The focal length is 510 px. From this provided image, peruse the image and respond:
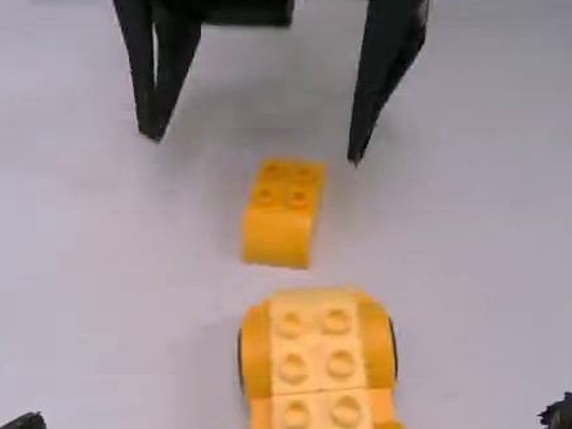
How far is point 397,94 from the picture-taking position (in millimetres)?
316

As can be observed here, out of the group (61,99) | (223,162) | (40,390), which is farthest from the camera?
(61,99)

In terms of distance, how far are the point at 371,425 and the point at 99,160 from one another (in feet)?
0.732

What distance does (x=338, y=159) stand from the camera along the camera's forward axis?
11.16 inches

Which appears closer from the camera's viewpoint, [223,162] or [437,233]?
[437,233]

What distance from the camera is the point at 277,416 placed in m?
0.153

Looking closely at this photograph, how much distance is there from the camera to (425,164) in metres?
0.276

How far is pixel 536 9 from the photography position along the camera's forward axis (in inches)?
14.40

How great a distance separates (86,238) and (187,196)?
0.184ft

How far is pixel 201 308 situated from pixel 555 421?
0.166 m

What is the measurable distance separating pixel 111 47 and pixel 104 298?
217 mm

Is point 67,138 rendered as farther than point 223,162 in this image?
Yes

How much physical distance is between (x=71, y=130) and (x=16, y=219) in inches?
2.82

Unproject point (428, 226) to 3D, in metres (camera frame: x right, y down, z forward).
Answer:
(0.070, 0.006, 0.248)

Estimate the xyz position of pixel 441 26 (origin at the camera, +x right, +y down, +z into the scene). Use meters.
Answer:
(0.109, -0.131, 0.360)

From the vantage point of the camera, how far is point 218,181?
280 mm

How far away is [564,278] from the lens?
22.3cm

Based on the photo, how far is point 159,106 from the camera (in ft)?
0.776

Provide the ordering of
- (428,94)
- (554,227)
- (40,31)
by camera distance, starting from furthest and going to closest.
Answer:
(40,31), (428,94), (554,227)

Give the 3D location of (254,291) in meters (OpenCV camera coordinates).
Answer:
(-0.015, 0.036, 0.232)

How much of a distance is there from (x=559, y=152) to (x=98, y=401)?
10.34 inches

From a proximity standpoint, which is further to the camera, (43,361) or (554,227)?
(554,227)

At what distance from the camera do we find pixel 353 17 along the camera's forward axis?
376 mm
